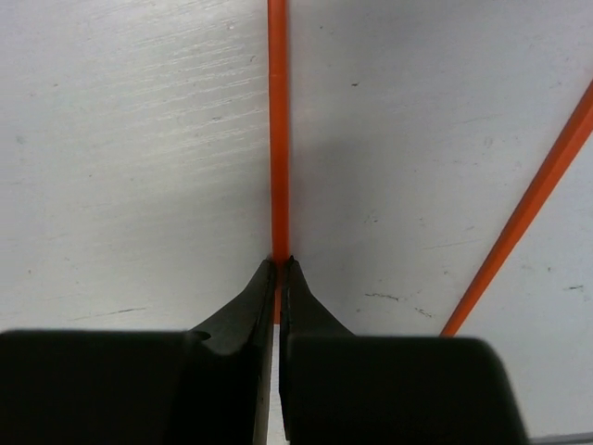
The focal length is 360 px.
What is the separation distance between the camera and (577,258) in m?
0.147

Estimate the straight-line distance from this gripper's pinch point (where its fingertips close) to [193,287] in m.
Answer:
0.039

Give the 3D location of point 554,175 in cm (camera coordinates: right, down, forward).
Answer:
(9.0, -1.8, 12.5)

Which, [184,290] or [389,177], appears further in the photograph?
[184,290]

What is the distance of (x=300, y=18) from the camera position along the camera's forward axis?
10.0cm

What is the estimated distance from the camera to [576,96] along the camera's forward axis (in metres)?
0.112

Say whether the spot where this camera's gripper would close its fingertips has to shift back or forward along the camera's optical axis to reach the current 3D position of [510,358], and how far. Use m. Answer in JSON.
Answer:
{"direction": "forward", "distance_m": 0.033}

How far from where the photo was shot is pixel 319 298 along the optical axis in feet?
0.519

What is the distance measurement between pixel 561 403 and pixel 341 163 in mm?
199

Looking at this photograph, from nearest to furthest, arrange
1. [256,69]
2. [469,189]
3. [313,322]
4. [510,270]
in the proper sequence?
[313,322] → [256,69] → [469,189] → [510,270]

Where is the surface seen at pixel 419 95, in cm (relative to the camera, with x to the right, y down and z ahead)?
(3.8, -4.1, 11.2)

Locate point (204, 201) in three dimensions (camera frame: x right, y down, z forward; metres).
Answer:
(-0.034, -0.010, 0.131)

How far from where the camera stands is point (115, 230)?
0.452ft

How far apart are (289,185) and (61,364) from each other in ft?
0.334

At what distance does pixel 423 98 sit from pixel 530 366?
157mm

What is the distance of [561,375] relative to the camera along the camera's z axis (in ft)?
0.623

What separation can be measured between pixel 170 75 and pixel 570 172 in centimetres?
13.7

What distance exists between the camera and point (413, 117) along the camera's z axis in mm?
116

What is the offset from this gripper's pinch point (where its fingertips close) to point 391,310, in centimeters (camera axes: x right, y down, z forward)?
(4.9, 2.0, 1.3)

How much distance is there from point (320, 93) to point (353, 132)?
0.017 metres

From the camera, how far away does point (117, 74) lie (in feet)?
0.353

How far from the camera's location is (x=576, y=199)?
132mm

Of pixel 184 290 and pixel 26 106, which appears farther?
pixel 184 290

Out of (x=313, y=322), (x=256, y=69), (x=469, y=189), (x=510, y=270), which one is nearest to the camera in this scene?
(x=313, y=322)

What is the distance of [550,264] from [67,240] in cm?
19.5

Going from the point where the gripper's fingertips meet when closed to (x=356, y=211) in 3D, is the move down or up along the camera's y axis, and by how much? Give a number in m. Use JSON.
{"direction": "up", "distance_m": 0.023}
